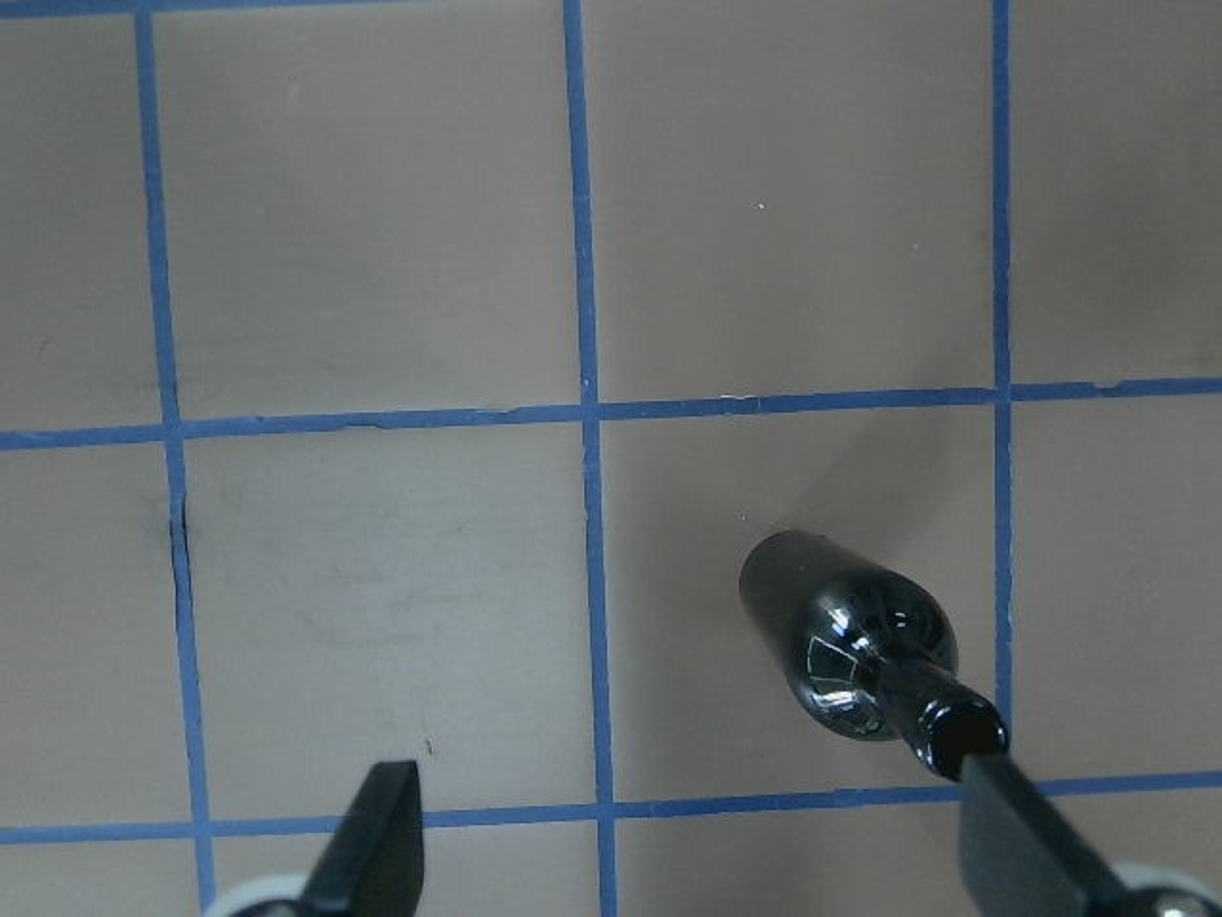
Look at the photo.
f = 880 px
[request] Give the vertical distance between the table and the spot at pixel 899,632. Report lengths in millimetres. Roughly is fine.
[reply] 167
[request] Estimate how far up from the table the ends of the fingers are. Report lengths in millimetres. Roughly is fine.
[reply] 356
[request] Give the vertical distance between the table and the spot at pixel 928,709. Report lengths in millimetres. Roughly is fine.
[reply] 241
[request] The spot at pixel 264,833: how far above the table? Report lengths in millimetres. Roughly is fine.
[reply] 0
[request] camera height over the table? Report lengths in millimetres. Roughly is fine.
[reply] 512
